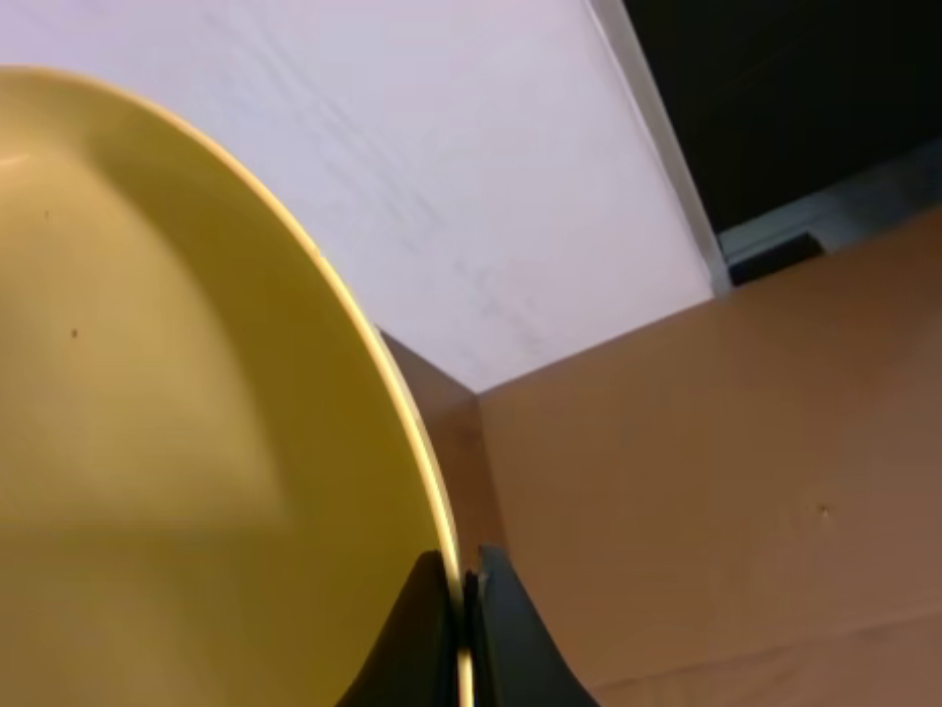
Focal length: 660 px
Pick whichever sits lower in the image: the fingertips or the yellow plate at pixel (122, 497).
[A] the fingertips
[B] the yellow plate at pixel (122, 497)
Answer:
A
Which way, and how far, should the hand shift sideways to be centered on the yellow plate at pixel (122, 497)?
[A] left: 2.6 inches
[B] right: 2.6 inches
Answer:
A
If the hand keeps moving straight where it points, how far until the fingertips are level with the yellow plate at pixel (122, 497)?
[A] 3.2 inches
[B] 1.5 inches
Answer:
B
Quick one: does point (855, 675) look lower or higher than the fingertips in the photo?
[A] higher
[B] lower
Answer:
B
